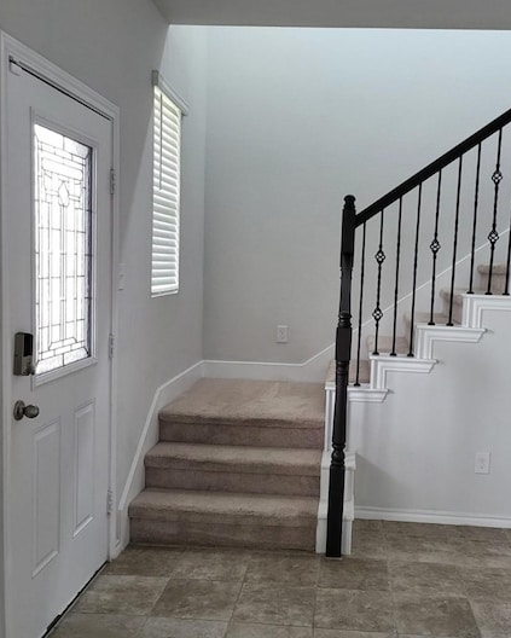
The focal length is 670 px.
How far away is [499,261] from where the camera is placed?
480 centimetres

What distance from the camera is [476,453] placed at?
380 centimetres

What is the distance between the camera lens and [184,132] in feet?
14.7

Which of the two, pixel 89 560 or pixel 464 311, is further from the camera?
pixel 464 311

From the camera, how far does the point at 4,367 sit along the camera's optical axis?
2246 mm

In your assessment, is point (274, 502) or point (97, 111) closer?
point (97, 111)

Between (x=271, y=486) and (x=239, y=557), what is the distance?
473mm

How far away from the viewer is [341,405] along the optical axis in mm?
3493

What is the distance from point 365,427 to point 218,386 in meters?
1.39

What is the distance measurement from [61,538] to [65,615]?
0.34 m

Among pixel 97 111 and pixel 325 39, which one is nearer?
pixel 97 111

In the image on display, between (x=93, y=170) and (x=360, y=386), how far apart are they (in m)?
1.90

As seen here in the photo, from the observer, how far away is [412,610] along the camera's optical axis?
2.85 m

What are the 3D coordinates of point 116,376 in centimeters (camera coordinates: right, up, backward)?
(-66, -27, -325)

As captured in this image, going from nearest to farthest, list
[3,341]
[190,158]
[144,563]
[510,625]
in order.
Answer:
1. [3,341]
2. [510,625]
3. [144,563]
4. [190,158]

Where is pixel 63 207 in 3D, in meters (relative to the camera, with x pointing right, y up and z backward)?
(-0.74, 0.43, -2.67)

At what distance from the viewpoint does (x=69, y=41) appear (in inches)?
103

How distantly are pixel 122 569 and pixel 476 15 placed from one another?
331cm

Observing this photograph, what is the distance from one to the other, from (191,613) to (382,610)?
81cm

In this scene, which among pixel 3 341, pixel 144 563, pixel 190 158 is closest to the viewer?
pixel 3 341

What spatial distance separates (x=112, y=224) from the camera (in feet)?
10.3

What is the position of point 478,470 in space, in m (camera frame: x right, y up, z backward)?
(1.29, -0.88, -3.81)

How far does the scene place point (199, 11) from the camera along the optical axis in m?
3.66
